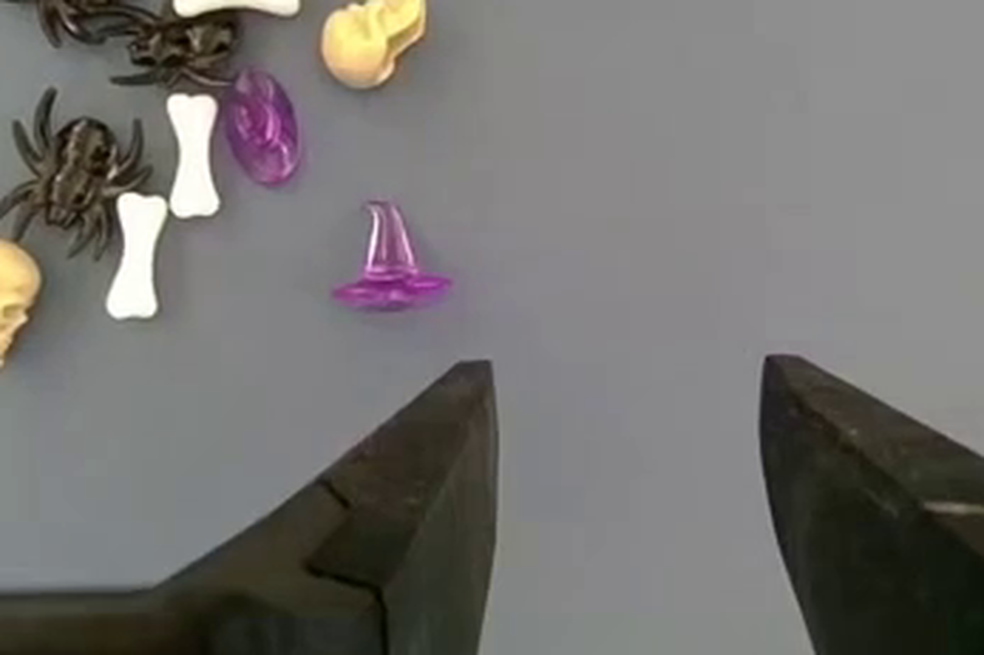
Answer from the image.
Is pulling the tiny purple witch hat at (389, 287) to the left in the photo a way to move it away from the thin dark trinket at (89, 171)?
No.
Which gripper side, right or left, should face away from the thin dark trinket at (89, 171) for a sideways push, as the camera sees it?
Right.
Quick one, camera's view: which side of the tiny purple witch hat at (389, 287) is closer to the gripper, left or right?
Right.
